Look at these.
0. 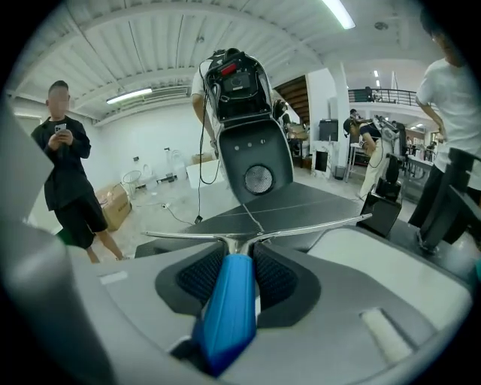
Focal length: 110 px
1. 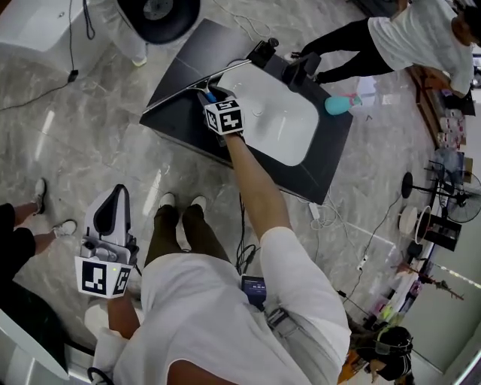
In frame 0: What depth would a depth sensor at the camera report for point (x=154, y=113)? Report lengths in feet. 9.3
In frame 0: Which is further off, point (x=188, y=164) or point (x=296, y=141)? point (x=188, y=164)
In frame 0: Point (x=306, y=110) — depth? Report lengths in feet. 11.3
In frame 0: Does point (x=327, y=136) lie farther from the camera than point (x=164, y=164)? nope
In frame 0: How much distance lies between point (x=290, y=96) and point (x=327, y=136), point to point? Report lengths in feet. 7.4
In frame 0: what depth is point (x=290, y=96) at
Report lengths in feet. 10.4
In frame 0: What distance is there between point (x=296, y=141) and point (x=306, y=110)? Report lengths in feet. 6.8
